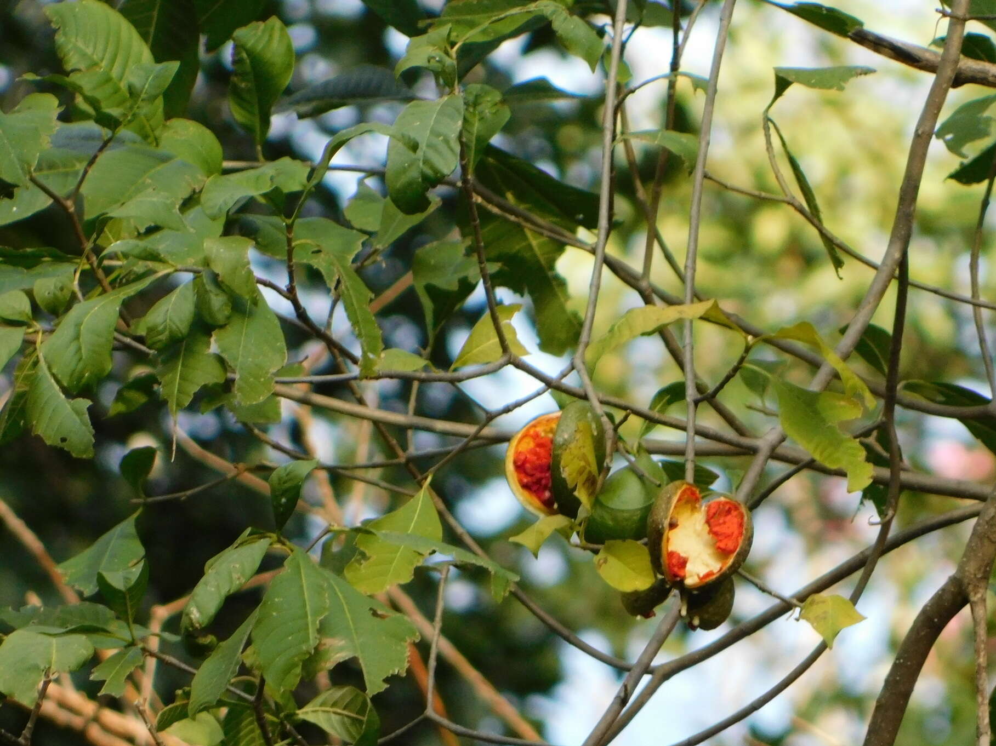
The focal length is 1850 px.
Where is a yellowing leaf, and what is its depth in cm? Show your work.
Location: (652, 324)
Edge pixels: (588, 345), (717, 305)
Span in the image = sqrt((717 - 588)^2 + (345 - 305)^2) = 135 px
Real span ≈ 4.1 cm
Distance from the camera = focal length * real span / span in the image = 1850 * 4.1 / 135 = 56.2 cm
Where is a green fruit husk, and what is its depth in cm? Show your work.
Location: (564, 441)
Edge pixels: (562, 512), (582, 401)
Span in the image = sqrt((582 - 562)^2 + (512 - 401)^2) = 113 px
Real span ≈ 3.6 cm
Distance from the camera = focal length * real span / span in the image = 1850 * 3.6 / 113 = 58.9 cm
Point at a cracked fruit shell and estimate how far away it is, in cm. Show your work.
Location: (547, 459)
Edge pixels: (525, 507), (580, 401)
Span in the image = sqrt((580 - 525)^2 + (507 - 401)^2) = 119 px
Real span ≈ 4.1 cm
Distance from the camera = focal length * real span / span in the image = 1850 * 4.1 / 119 = 63.7 cm
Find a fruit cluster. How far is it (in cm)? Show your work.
Location: (635, 515)
Edge pixels: (516, 434), (733, 587)
Span in the image = sqrt((733 - 516)^2 + (587 - 434)^2) = 266 px
Real span ≈ 8.3 cm
Distance from the camera = focal length * real span / span in the image = 1850 * 8.3 / 266 = 57.7 cm
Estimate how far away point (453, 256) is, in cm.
79.9
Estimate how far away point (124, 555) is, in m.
0.678
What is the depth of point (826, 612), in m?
0.557
